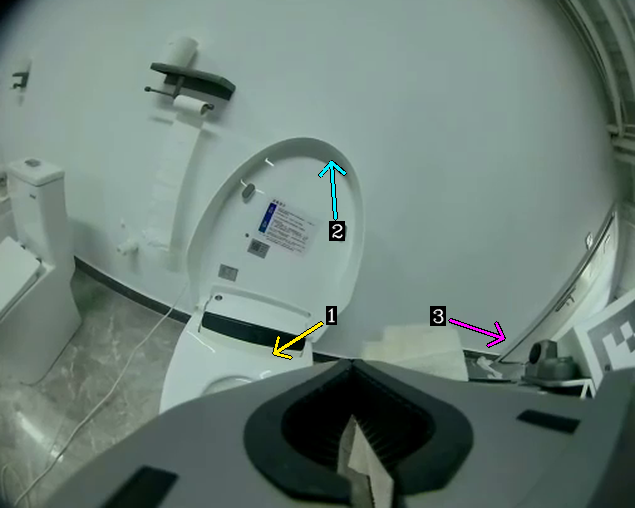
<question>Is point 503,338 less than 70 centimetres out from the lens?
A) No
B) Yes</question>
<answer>A</answer>
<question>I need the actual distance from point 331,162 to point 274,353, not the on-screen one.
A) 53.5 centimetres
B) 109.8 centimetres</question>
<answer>A</answer>
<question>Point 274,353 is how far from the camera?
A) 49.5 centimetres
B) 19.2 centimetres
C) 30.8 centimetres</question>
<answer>A</answer>
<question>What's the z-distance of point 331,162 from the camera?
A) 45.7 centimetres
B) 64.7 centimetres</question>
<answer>A</answer>
